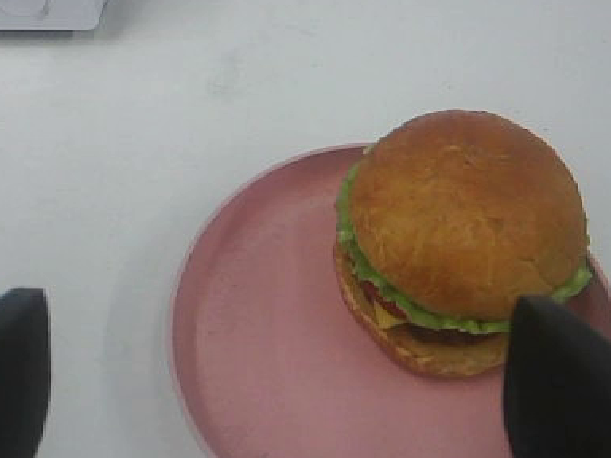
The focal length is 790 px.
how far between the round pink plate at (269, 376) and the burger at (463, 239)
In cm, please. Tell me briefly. Just about 11.9cm.
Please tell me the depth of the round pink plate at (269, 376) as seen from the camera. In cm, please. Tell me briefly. The camera is 38.5cm from the round pink plate at (269, 376).
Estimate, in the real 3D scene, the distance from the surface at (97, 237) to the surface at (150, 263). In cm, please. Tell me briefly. My estimate is 3.5cm.
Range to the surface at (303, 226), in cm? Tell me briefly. About 43.4cm.
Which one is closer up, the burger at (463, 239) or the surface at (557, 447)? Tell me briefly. The closer one is the surface at (557, 447).
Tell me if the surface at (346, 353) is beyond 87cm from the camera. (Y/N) N
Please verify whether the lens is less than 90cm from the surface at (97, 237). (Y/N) Y
